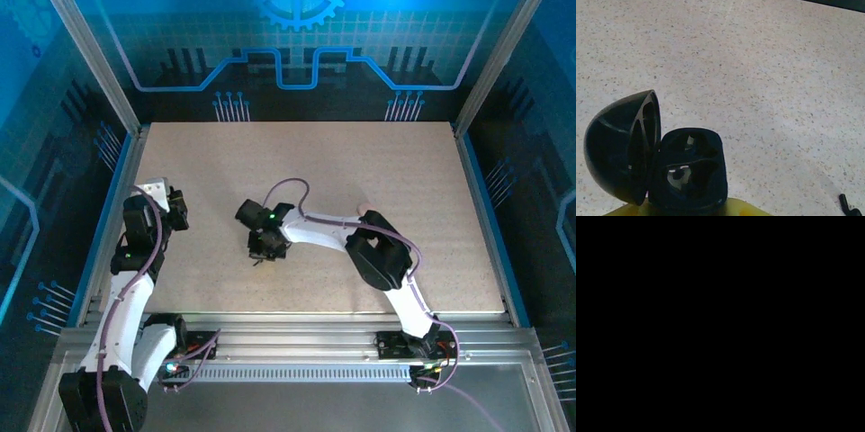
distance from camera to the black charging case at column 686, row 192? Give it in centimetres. 7.4 cm
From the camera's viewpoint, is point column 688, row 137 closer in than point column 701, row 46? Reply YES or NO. YES
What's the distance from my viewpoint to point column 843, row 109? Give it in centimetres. 42.8 cm
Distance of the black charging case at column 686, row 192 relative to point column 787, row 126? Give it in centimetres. 32.2 cm
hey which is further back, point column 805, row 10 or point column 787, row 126 point column 805, row 10
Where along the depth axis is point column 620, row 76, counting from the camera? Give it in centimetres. 35.8 cm
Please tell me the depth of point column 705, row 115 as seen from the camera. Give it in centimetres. 35.9 cm
